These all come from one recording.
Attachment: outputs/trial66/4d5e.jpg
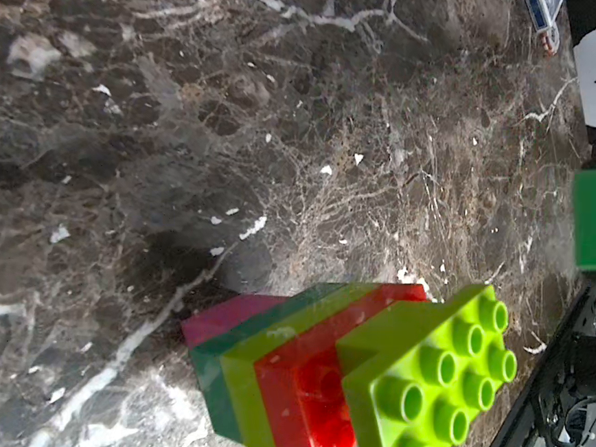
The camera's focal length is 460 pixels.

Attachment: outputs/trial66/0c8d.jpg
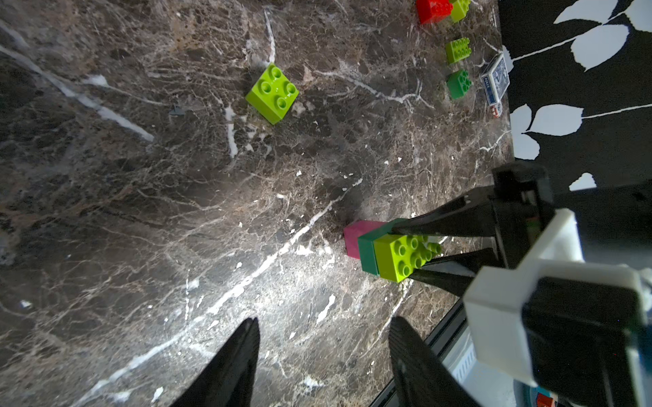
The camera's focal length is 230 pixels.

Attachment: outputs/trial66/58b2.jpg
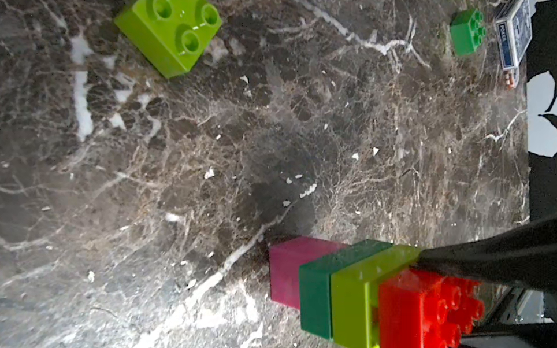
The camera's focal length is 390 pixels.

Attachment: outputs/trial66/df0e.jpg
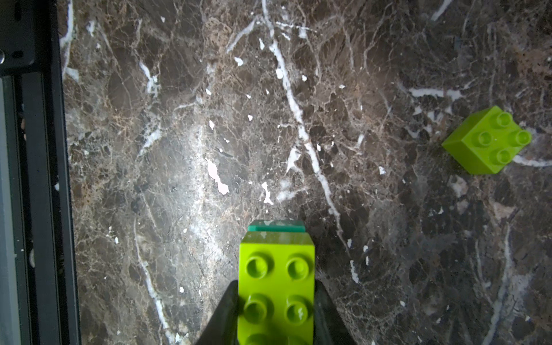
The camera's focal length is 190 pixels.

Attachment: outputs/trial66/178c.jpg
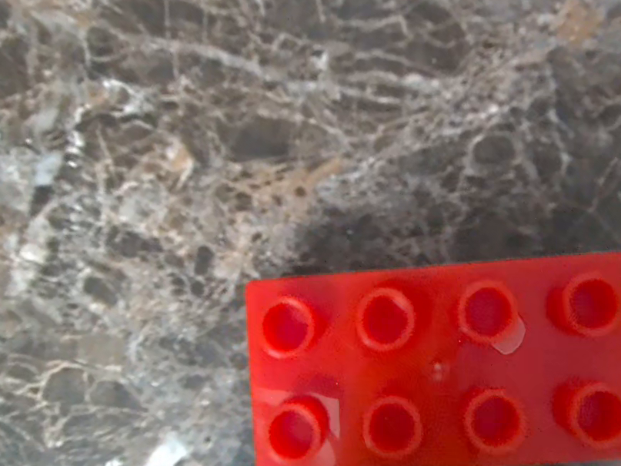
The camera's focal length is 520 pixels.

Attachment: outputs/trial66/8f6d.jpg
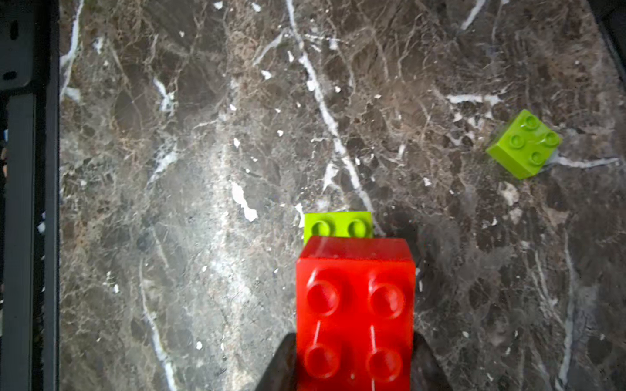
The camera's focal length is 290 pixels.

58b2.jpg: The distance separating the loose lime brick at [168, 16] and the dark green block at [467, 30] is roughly 0.349m.
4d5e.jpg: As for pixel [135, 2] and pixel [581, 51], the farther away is pixel [581, 51].
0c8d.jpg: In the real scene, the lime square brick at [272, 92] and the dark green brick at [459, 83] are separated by 0.347m, point to point.
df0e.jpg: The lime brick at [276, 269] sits 0.078m from the camera.
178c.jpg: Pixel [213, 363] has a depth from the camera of 0.108m.
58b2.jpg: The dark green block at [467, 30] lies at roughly 0.403m from the camera.
